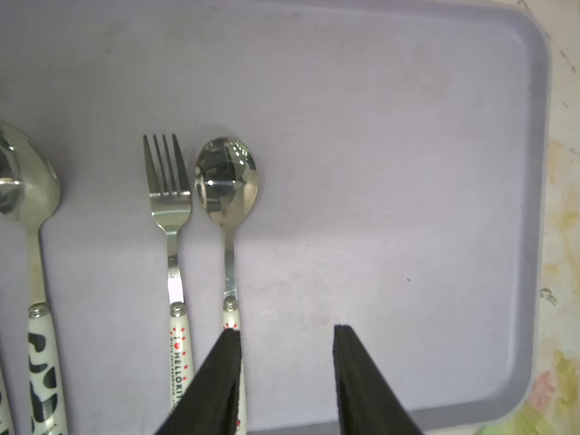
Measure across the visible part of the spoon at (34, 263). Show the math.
True span: about 13.9 cm
Endpoints: (4, 122), (61, 382)
Span in the image = sqrt((61 - 4)^2 + (382 - 122)^2) = 266 px
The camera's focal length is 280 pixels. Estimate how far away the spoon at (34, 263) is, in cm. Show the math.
Distance = focal length * true span / span in the image = 280 * 13.9 / 266 = 14.6 cm
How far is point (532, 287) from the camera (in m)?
0.20
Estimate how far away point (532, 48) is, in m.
0.19
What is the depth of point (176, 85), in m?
0.17
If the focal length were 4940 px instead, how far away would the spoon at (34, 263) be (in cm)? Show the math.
Distance = focal length * true span / span in the image = 4940 * 13.9 / 266 = 258.1 cm
